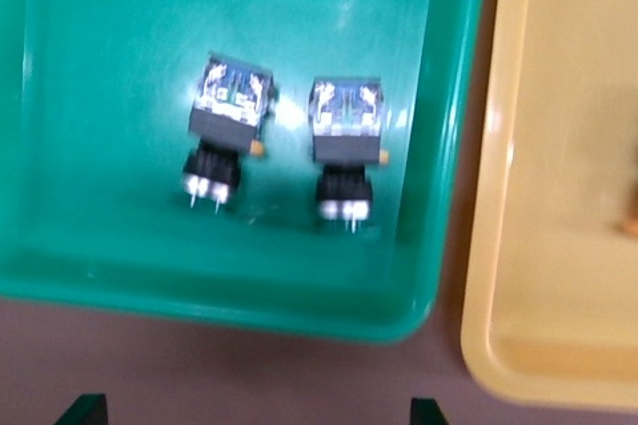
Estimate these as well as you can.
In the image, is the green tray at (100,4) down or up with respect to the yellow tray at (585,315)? up
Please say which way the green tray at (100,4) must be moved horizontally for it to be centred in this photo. right
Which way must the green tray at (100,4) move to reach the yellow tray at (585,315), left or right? right
